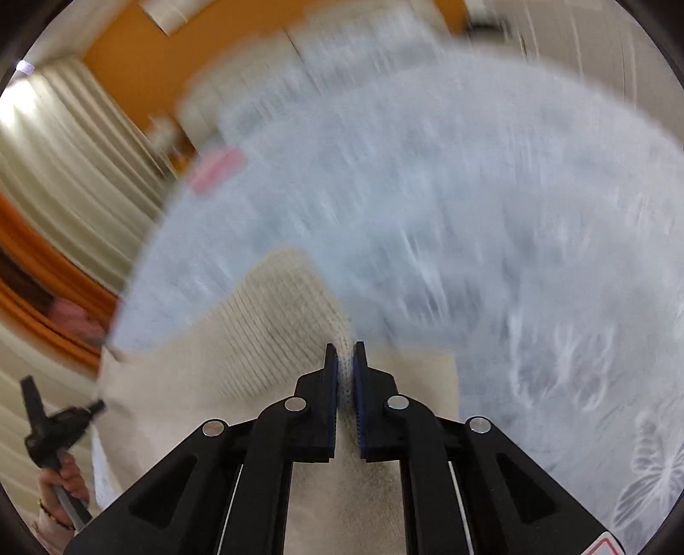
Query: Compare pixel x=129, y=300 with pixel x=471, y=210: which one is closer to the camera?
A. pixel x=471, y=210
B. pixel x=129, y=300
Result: A. pixel x=471, y=210
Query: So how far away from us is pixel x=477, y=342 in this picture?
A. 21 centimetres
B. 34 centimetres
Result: A. 21 centimetres
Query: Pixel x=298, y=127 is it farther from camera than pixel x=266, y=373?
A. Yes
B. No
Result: A. Yes
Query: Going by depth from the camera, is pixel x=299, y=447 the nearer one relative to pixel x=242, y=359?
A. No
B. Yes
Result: B. Yes
